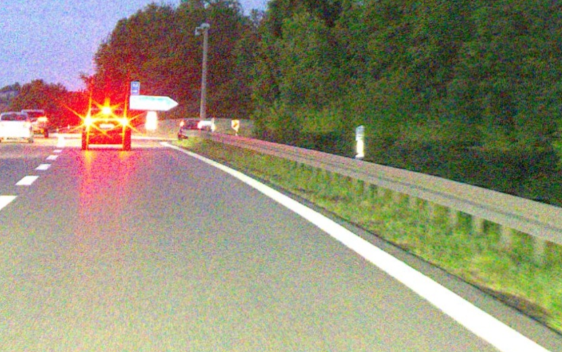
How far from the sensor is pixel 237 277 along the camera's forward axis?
21.0 meters

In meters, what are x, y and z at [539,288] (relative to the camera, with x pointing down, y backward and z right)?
(0.94, -19.69, 2.18)

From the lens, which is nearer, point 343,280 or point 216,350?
point 216,350

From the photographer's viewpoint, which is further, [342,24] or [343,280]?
[342,24]

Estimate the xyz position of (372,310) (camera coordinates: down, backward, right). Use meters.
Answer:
(1.02, -17.72, 0.70)

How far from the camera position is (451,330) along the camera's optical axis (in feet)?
53.1

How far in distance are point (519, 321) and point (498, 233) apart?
9105mm

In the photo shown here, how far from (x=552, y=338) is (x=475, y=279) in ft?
17.3

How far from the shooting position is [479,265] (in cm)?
2279

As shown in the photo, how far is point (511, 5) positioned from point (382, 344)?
45076mm

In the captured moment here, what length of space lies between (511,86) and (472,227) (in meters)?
24.5

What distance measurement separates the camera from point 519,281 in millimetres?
20263

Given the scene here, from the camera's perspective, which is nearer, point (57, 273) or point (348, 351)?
point (348, 351)

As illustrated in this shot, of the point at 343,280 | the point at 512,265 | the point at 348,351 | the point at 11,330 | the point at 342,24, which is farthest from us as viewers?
the point at 342,24

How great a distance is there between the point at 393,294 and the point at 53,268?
444 cm

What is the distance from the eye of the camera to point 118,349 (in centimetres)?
1469

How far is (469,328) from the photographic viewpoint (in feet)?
53.7

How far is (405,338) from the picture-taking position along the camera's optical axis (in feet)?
51.2

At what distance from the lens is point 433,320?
16.8m

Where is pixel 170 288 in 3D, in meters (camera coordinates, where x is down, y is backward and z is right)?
(0.94, -19.57, -0.93)

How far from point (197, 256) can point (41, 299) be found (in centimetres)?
532

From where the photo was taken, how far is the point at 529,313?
1747 cm

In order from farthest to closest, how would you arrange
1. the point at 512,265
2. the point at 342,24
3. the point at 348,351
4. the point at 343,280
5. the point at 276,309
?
the point at 342,24 > the point at 512,265 > the point at 343,280 > the point at 276,309 > the point at 348,351
